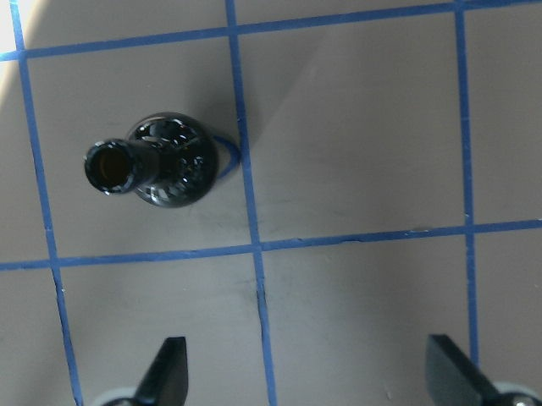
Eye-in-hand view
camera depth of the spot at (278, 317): 18.1 inches
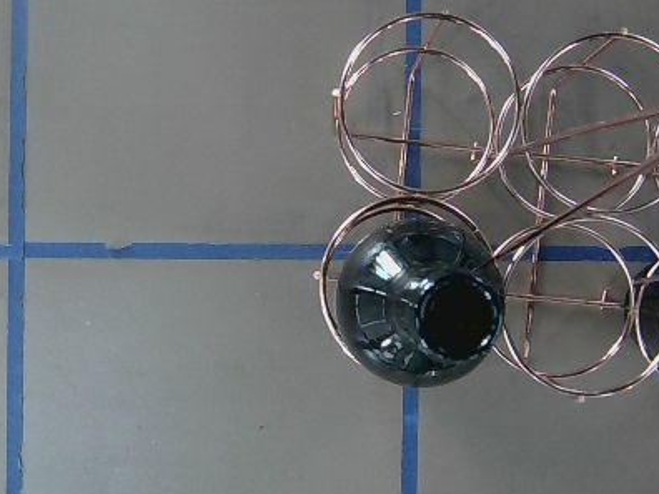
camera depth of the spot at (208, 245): 18.7 inches
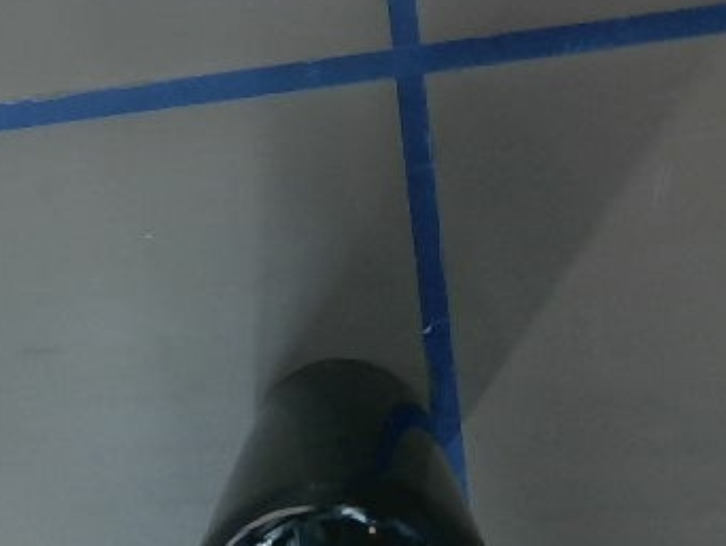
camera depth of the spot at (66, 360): 13.8 inches
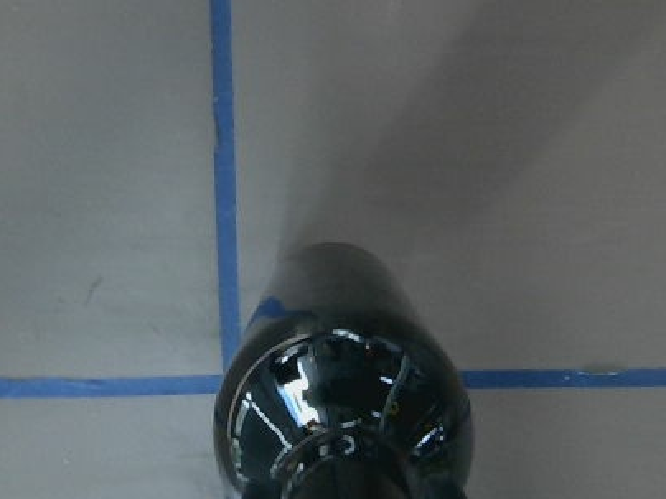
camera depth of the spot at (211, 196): 14.7 inches
